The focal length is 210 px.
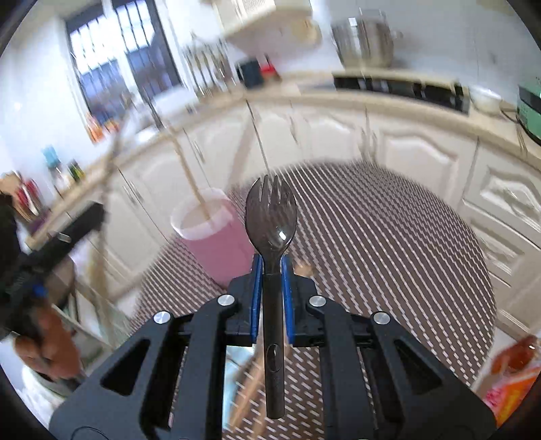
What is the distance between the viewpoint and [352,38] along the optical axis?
22.58 inches

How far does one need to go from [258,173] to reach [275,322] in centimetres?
131.3

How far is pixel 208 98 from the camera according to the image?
4.718 feet

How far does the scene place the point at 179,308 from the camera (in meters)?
0.248

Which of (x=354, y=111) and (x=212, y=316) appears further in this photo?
(x=354, y=111)

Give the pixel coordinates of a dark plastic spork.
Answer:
[270, 216]

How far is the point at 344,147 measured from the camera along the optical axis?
768 mm

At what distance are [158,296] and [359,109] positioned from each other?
746mm

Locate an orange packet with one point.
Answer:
(514, 376)

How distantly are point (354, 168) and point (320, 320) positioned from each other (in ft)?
1.266

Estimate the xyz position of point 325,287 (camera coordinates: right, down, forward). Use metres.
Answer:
(0.063, 0.093, 0.230)

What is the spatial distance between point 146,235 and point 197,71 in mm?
1249

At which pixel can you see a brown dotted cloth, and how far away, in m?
(388,237), 0.257 m

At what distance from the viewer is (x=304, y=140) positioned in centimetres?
94.4

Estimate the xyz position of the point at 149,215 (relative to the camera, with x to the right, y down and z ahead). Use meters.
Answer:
(-0.686, 0.036, 1.027)

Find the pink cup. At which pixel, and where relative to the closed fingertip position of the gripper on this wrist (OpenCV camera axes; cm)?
(216, 244), offset (-5.6, -0.2, 7.0)

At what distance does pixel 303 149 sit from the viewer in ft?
3.237

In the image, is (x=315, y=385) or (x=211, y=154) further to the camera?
(x=211, y=154)

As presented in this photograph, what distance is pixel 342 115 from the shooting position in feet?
2.227

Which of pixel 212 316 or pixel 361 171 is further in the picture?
pixel 361 171

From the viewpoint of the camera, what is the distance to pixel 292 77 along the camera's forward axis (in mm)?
1390
